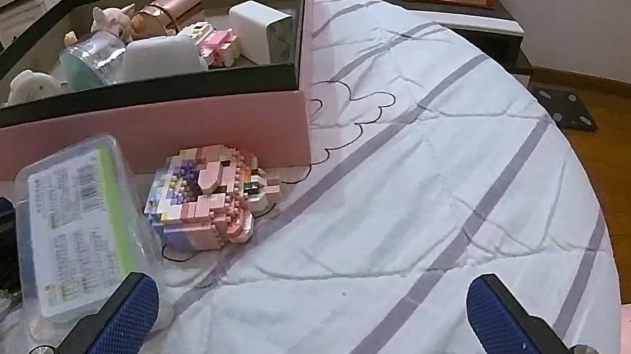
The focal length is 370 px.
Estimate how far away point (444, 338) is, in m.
0.12
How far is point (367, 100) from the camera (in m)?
0.22
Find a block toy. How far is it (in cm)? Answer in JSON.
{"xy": [205, 201], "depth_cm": 15.5}
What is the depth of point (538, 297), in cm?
12.8
